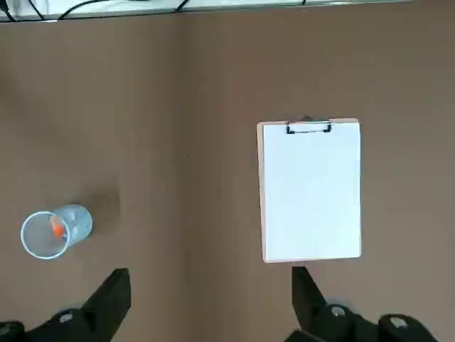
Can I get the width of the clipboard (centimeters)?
22.1 cm
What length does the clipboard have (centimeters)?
31.4 cm
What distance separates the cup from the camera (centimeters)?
54.8 cm
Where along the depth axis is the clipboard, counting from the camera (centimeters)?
59.7 cm
